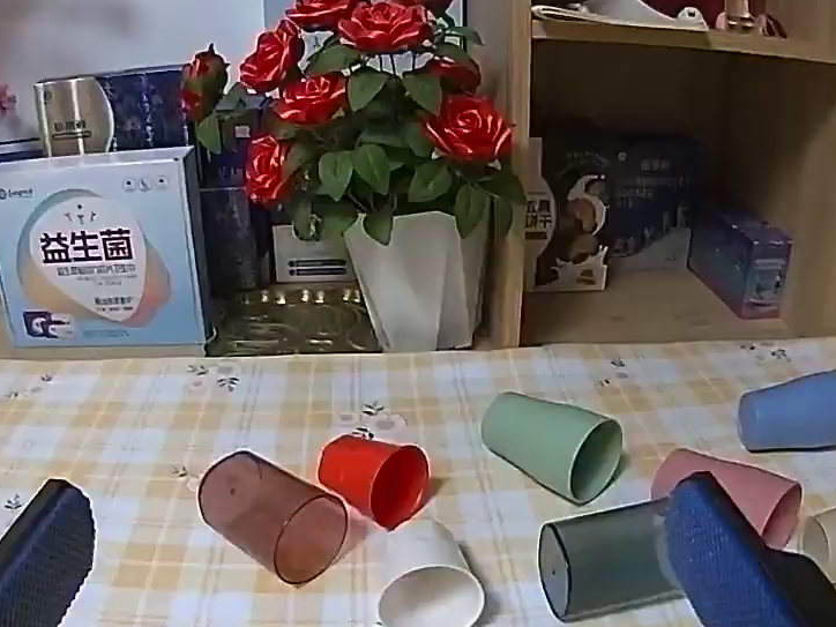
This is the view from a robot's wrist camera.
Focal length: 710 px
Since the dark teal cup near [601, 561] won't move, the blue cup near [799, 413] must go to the left in the image to meet it.
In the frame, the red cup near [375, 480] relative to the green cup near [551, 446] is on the left.
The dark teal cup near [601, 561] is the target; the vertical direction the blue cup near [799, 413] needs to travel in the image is down.
